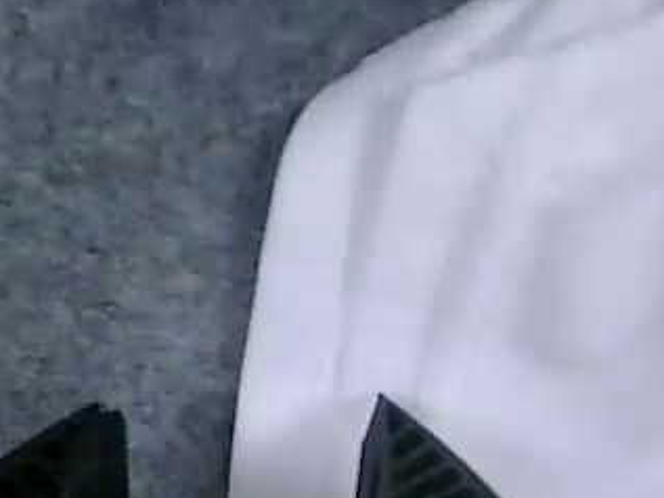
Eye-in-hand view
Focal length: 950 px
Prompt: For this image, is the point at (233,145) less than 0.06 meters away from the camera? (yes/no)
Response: no

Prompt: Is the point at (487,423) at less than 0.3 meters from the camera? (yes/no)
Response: yes

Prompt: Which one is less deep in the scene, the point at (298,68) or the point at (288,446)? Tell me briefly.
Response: The point at (298,68).

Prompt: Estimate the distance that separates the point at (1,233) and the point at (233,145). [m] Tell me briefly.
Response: ~0.035 meters

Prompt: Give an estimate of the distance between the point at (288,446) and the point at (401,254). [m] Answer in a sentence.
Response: I'd say 0.034 meters.

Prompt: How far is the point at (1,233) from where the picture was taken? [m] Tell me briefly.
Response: 0.125 meters from the camera.

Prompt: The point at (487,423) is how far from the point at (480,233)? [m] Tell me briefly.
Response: Roughly 0.029 meters.

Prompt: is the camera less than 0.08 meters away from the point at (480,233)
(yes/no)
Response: no

